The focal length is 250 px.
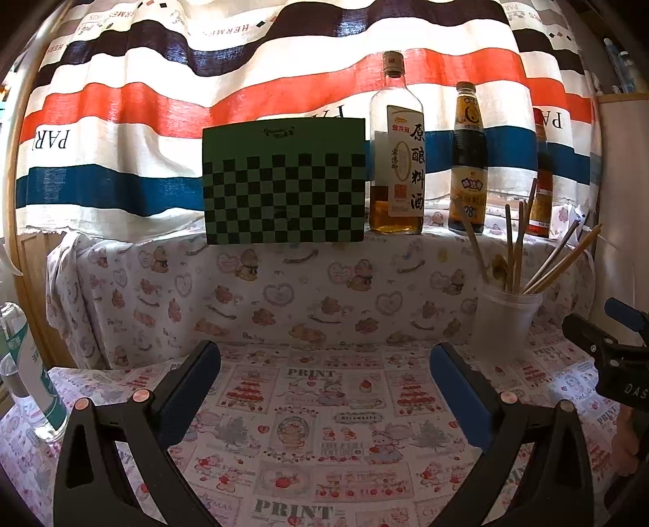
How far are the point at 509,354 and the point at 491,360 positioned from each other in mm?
27

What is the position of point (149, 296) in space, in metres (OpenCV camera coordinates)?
(-0.251, 0.036, 0.296)

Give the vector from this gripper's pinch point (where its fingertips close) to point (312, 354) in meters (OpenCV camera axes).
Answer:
(-0.013, 0.072, 0.175)

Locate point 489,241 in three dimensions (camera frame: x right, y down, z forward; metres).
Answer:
(0.232, -0.040, 0.289)

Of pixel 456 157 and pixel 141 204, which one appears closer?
pixel 141 204

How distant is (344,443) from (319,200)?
0.754 ft

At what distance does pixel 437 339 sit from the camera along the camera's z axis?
1.062 ft

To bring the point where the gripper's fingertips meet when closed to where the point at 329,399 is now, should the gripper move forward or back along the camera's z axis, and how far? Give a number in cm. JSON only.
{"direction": "forward", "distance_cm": 9.6}

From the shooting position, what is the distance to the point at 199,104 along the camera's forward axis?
280mm

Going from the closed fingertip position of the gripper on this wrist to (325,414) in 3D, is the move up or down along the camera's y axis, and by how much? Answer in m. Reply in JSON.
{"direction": "down", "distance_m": 0.101}

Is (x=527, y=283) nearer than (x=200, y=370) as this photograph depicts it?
No

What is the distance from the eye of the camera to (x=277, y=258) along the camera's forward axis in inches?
11.00

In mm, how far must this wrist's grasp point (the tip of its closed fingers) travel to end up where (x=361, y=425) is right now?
126

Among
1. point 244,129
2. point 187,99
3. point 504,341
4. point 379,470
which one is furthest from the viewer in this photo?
point 187,99

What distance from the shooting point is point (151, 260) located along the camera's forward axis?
28.2 cm

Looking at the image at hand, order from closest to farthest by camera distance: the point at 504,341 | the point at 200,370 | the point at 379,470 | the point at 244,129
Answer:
the point at 200,370 → the point at 379,470 → the point at 244,129 → the point at 504,341

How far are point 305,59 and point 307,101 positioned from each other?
70 millimetres

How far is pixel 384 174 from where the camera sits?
27.3cm

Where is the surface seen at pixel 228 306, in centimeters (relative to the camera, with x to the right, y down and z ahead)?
(-11.8, 4.4, 29.5)

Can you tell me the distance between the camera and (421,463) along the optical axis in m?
0.143

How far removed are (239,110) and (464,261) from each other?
37.0 centimetres

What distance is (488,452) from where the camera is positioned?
1.63 inches

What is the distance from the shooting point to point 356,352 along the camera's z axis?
0.307 metres

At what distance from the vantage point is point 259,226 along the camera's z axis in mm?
253

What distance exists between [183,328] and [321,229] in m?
0.230

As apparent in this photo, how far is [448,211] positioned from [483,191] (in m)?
0.067

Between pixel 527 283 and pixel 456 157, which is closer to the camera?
pixel 527 283
